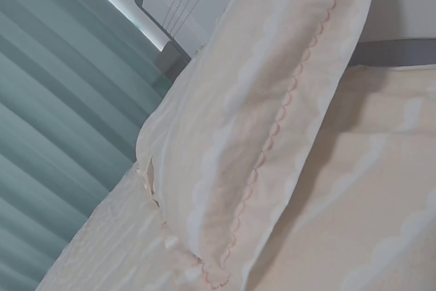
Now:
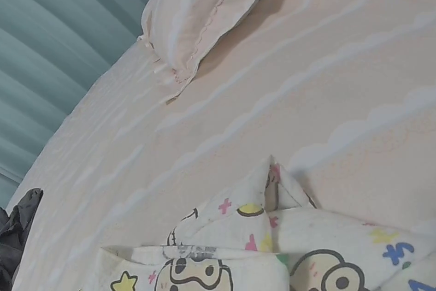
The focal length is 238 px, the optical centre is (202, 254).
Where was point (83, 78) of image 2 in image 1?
[78, 202]
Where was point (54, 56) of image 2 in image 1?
[48, 181]
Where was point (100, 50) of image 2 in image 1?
[95, 173]
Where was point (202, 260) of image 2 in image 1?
out of view
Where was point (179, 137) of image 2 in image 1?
out of view
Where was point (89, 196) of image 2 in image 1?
out of view
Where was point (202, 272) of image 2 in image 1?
out of view
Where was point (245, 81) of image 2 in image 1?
out of view
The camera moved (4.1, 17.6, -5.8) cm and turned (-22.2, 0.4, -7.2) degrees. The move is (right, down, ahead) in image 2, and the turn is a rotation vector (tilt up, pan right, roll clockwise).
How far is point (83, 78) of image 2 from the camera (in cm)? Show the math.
Same point in image 1: (78, 202)
Lens distortion: too large to triangulate
Depth by eye ≈ 106.6 cm
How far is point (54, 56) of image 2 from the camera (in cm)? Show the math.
Same point in image 1: (48, 181)
Lens distortion: too large to triangulate
Depth by eye ≈ 91.7 cm
